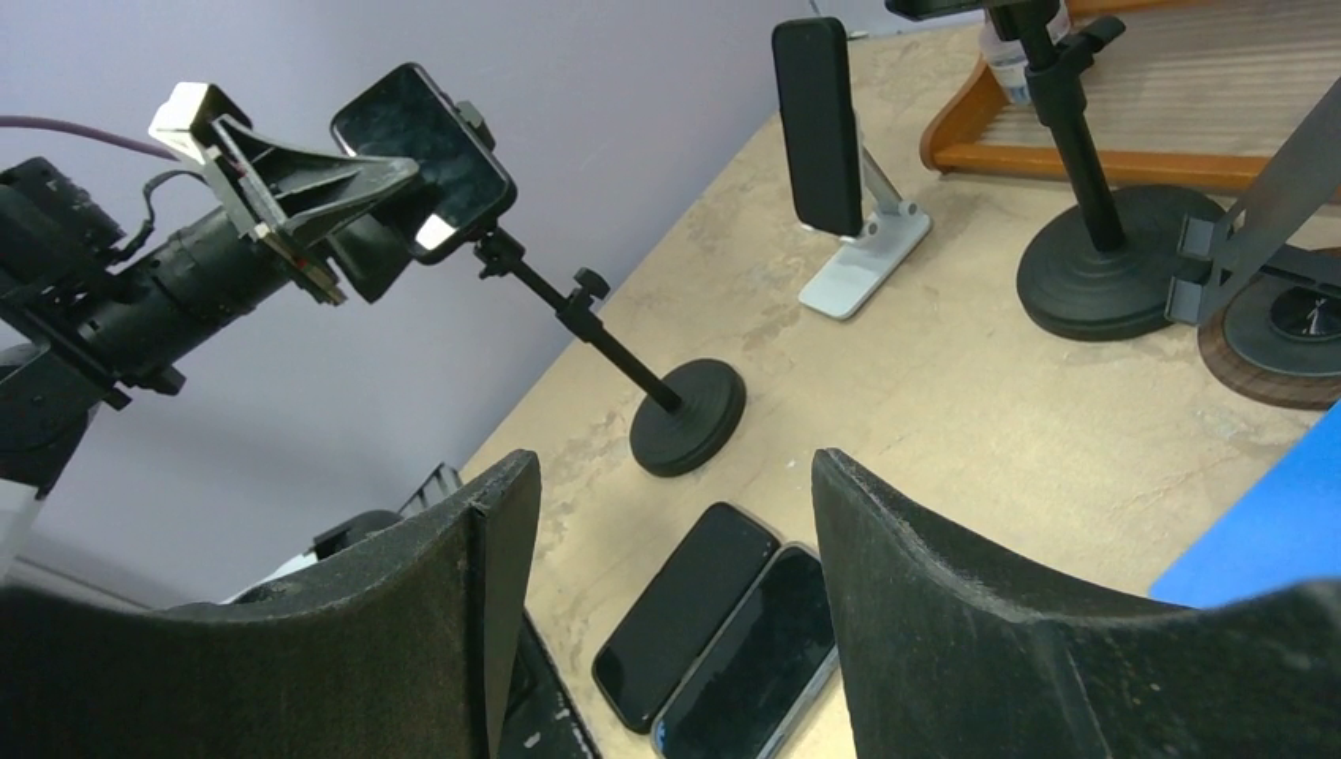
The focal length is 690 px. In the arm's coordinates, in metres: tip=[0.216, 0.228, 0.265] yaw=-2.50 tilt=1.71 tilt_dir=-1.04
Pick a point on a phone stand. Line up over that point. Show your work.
Phone stand: pixel (873, 253)
Going straight down, the gripper lands: below the picture
Error right in the picture ≈ 0.020 m
Error up in the picture ≈ 0.381 m
Picture right, in the arm's axes = (cos(yaw), sin(yaw)) = (cos(-2.50), sin(-2.50)) = (-0.801, -0.598)
Picture up, in the arm's axes = (-sin(yaw), cos(yaw)) = (0.598, -0.801)
Move = error right × picture right + error up × picture up = 0.020 × (-0.801, -0.598) + 0.381 × (0.598, -0.801) = (0.212, -0.317) m
Goal = tip + move = (0.216, 0.228) + (0.212, -0.317) = (0.428, -0.089) m
Distance to move = √(0.212² + (-0.317)²) = 0.381 m
Lined up before the move (within 0.02 m)? 0.381 ≥ 0.02, so no
